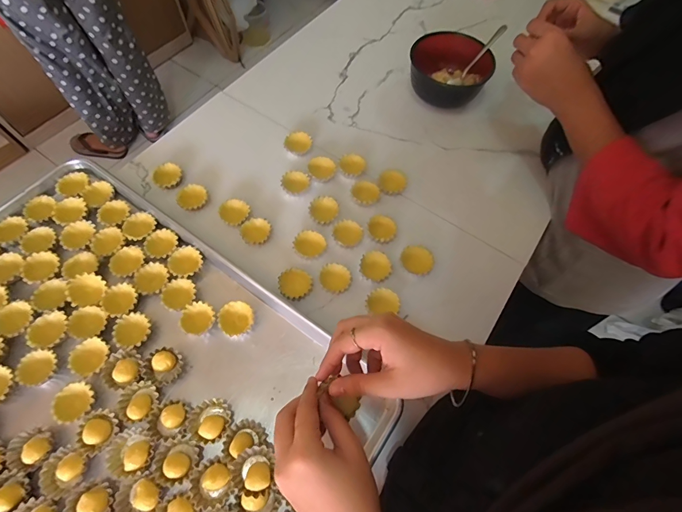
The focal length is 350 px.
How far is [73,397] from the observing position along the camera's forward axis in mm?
403

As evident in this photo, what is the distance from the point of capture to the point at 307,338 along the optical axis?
1.478ft

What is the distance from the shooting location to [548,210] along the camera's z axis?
539mm

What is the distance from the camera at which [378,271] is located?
48.7 centimetres

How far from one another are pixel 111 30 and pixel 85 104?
1.038 feet

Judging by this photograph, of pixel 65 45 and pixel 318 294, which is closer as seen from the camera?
pixel 318 294

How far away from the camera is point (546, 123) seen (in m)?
0.580

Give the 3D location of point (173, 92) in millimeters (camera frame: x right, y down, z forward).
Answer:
(-849, -832, 1776)

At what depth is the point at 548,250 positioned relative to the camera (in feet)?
1.829

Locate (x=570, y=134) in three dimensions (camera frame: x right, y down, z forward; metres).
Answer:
(0.297, -0.157, 0.453)

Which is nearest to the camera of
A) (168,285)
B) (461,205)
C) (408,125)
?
(168,285)

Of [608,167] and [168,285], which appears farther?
[168,285]

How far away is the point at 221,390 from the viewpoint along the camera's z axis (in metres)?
0.428

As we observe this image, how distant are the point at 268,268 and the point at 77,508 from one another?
32.2cm

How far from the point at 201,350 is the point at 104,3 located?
1336 millimetres

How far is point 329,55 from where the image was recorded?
69.6 cm

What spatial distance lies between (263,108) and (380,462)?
0.578m

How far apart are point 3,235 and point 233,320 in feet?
1.145

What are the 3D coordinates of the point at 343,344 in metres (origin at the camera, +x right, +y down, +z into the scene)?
(0.002, 0.079, 0.312)

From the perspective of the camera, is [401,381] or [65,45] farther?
[65,45]

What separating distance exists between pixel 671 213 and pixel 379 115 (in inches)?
17.07

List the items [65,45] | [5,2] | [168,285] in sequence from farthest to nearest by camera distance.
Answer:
[65,45], [5,2], [168,285]

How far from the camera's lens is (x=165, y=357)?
0.422 meters
